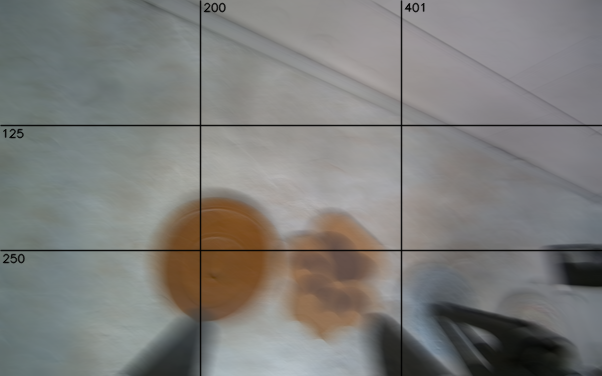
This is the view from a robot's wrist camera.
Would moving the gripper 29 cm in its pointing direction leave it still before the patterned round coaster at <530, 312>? No.
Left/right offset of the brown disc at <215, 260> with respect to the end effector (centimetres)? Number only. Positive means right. -7.6
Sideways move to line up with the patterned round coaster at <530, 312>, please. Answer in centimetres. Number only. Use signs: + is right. +36.0
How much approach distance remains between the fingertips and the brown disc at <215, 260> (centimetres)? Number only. 9.6
